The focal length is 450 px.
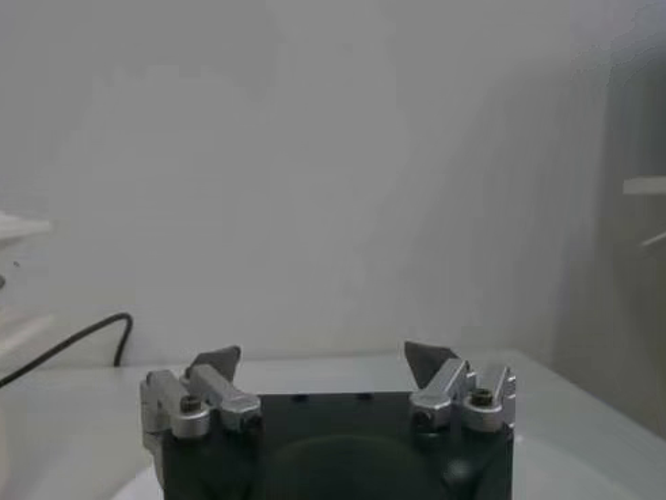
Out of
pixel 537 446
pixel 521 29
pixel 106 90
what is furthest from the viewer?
pixel 521 29

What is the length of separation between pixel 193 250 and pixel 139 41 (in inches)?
9.53

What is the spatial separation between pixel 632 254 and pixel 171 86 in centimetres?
64.1

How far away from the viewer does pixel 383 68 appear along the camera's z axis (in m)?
0.54

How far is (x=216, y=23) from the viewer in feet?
1.65

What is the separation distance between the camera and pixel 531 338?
0.62 meters

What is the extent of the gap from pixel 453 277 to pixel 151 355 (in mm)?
396

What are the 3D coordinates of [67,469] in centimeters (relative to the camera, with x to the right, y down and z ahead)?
(-20.4, 16.8, 32.7)

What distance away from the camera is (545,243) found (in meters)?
0.61

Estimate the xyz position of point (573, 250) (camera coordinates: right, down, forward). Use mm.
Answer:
(323, 1, 615)

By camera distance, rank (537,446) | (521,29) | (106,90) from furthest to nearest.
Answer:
1. (521,29)
2. (106,90)
3. (537,446)

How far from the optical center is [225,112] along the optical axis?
0.52 m

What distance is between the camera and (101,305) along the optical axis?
1.713ft

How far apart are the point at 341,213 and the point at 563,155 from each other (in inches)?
12.05

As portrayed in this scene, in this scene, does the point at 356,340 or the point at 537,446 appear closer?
the point at 537,446

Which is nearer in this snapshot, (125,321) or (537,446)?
(537,446)

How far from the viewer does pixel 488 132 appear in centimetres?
57.6

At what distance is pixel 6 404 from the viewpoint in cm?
43.1

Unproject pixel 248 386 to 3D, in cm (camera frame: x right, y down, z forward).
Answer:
(-9.2, 14.7, 47.7)

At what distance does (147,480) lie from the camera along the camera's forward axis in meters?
0.28

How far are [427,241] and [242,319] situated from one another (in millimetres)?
255

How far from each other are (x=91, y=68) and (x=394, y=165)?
36.5 cm

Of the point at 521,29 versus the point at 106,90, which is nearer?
the point at 106,90
